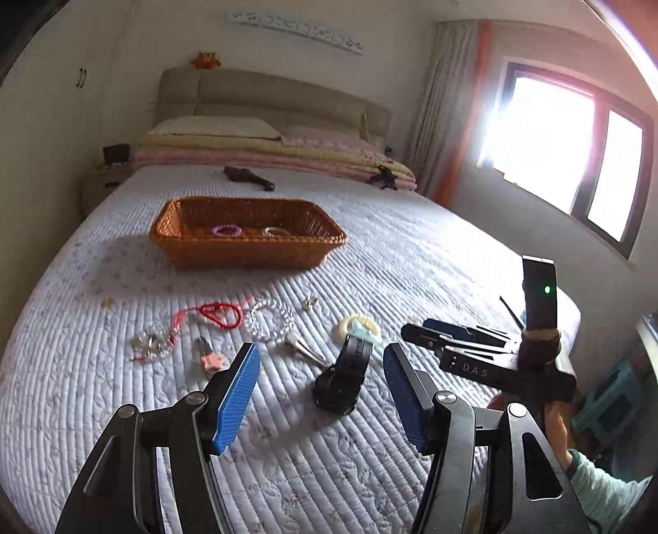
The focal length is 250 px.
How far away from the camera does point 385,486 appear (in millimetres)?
152

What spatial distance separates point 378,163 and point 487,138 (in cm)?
119.5

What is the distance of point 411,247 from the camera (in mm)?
616

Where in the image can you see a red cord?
[217,315]

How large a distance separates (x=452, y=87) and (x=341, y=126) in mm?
1203

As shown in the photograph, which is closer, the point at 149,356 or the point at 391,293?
the point at 149,356

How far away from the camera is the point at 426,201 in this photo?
143.5 cm

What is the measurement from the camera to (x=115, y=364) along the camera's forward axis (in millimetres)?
176

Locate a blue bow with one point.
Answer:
(357,328)

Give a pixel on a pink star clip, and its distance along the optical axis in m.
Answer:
(211, 360), 0.209 m

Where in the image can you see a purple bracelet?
(226, 229)

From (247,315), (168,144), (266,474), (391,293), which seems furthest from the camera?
(168,144)

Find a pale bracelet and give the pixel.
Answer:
(276, 231)

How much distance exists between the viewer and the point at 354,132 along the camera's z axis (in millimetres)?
1833

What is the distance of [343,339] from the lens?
29.4 centimetres

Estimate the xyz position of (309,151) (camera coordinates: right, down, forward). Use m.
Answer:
(-0.077, -0.701, 1.251)

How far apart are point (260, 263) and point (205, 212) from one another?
0.175 metres

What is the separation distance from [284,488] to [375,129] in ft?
7.645

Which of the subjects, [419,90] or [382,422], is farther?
[419,90]

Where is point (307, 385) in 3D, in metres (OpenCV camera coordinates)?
(-0.015, 0.099, 0.228)

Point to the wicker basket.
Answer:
(246, 253)

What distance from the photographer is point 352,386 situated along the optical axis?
0.186 m

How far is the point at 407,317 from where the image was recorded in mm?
354
